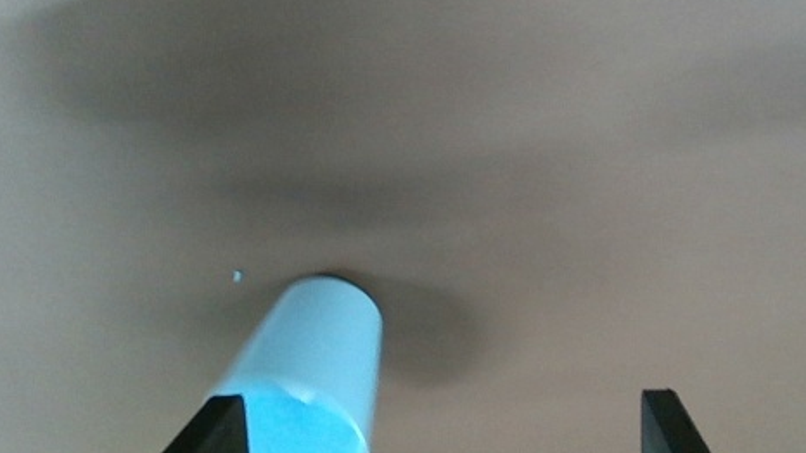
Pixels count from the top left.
[INFO] lateral correction for the sky-blue cup: left: 6.7 cm
[INFO] the sky-blue cup ahead of fingertips along the gripper's pointing direction: 11.5 cm
